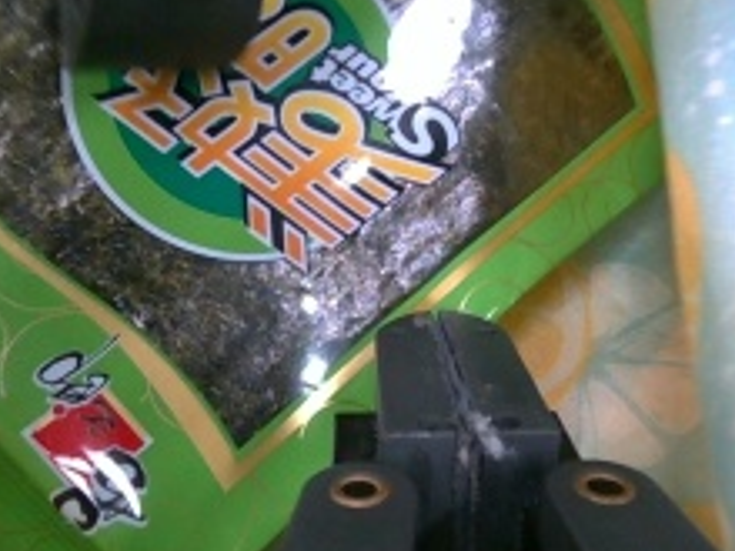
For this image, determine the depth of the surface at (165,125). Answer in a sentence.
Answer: From where the picture was taken, the surface at (165,125) is about 13.3 cm away.
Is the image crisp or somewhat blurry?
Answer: Somewhat blurry
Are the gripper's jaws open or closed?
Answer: Closed
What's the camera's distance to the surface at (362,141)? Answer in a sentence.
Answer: The surface at (362,141) sits 13.7 cm from the camera.
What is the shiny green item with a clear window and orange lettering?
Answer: A food packet
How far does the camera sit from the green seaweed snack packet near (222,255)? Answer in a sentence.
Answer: Seen from the camera, the green seaweed snack packet near (222,255) lies at a depth of 13.0 cm.
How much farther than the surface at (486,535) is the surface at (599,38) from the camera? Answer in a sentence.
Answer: The camera's distance to the surface at (599,38) is greater than its distance to the surface at (486,535) by 7.1 cm.
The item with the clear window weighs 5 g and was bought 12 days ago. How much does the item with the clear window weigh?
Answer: The item with the clear window weighs 5 g.
